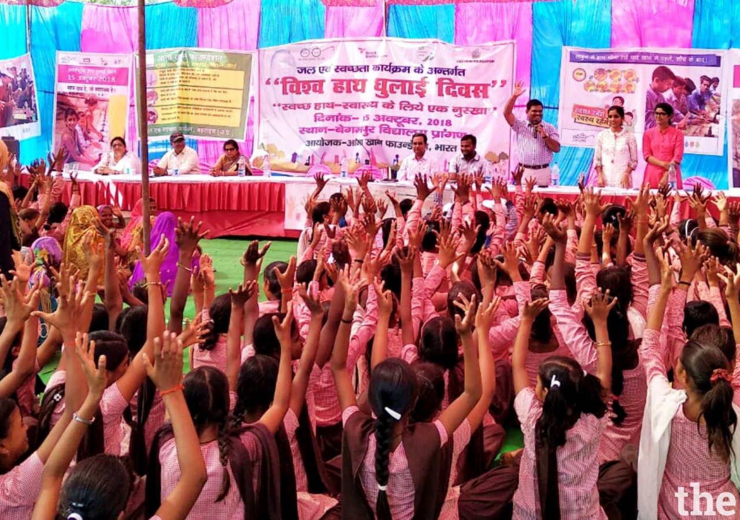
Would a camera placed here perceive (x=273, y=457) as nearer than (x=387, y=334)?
Yes

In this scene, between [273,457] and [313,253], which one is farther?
[313,253]

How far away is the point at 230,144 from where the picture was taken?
8492mm

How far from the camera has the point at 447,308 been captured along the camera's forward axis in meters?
3.49

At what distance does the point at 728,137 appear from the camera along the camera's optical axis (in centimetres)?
867

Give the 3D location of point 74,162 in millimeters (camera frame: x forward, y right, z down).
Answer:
(10641, -3831, -1262)

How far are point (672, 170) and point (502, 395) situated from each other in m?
4.70

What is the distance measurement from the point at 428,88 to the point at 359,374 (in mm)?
6537

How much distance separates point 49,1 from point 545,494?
10.3 meters

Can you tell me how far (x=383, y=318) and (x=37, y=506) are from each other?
45.5 inches

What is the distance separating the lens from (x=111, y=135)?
10.6 meters

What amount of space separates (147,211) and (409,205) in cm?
291

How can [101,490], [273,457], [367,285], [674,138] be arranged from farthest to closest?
[674,138], [367,285], [273,457], [101,490]

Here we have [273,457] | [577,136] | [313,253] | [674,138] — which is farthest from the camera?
[577,136]

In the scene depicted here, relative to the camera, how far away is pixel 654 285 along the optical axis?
2.82 metres

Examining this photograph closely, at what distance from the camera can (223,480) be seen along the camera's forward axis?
6.19ft

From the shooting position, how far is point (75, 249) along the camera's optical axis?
5000 mm

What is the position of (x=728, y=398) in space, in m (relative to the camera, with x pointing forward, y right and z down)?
(2.03, 0.89, 0.34)

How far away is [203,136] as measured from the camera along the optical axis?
404 inches

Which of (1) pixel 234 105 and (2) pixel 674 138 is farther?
(1) pixel 234 105

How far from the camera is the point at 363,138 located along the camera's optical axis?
940cm

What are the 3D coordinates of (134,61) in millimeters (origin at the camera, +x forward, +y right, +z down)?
(10320, -2960, -2495)

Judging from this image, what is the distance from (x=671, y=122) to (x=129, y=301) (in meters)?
6.76
